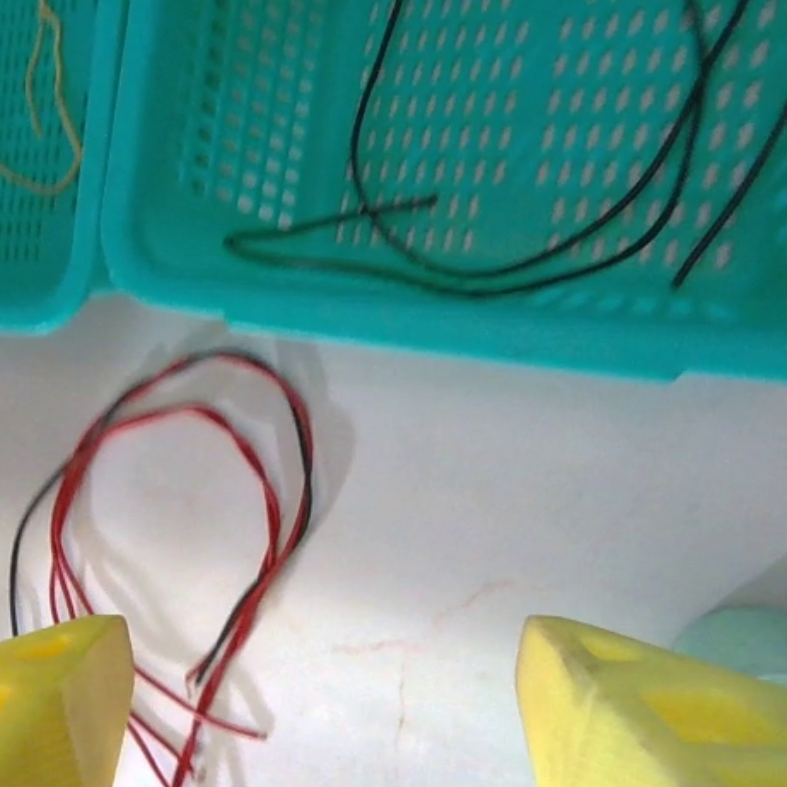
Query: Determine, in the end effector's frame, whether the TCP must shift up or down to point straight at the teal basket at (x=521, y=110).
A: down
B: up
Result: B: up
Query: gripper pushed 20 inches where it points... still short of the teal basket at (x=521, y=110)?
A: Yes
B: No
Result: B: No
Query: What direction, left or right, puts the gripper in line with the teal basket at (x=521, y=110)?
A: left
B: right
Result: B: right
